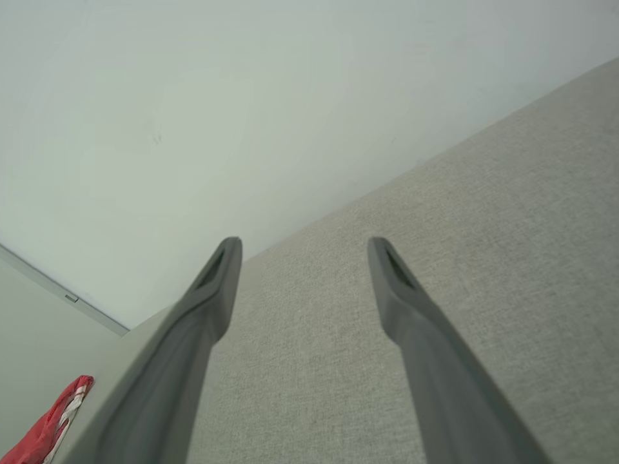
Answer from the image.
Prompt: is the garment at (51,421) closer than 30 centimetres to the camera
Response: Nope.

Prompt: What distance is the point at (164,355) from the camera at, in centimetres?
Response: 6.6 centimetres.

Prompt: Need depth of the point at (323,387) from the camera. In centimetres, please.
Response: 24.5 centimetres.

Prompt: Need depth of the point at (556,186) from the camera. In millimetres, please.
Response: 250 millimetres.

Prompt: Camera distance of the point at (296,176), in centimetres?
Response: 64.7 centimetres.

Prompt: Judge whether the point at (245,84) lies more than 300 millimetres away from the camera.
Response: Yep.

